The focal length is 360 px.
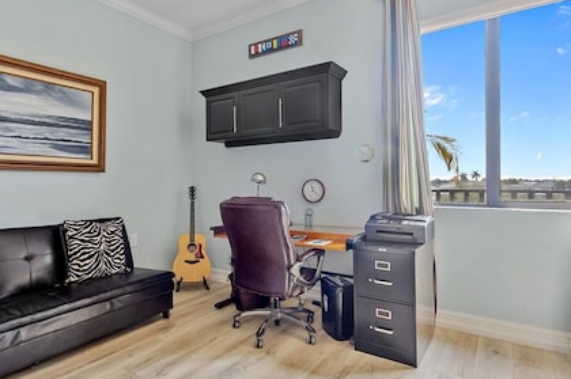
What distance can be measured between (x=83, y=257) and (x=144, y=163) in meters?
1.32

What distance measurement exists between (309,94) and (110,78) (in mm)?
1919

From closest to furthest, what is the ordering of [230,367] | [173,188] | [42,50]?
[230,367]
[42,50]
[173,188]

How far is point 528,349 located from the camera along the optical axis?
2.63 m

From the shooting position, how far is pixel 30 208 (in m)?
2.65

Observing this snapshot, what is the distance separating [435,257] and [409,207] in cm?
45

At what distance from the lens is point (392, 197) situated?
9.72 ft

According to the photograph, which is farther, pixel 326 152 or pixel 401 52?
pixel 326 152

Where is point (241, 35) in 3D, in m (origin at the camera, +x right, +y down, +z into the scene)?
(-0.51, -1.71, 3.87)

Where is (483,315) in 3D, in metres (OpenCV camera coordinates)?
(1.39, 0.90, 2.84)

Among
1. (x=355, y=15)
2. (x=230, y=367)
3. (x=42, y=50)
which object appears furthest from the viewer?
(x=355, y=15)

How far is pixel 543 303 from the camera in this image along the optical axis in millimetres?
2657

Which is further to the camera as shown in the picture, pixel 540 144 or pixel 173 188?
pixel 173 188

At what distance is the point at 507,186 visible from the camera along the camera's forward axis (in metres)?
2.83

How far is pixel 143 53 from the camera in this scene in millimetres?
3591

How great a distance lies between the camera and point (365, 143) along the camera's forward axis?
3.21 meters

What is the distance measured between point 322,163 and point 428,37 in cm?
135

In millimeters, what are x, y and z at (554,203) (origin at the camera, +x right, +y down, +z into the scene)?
(1777, 81, 2687)

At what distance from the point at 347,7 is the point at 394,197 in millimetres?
1748

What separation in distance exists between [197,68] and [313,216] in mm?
2292

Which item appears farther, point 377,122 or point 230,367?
point 377,122

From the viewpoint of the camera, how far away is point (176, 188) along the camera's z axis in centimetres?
402

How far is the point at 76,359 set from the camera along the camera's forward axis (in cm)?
220
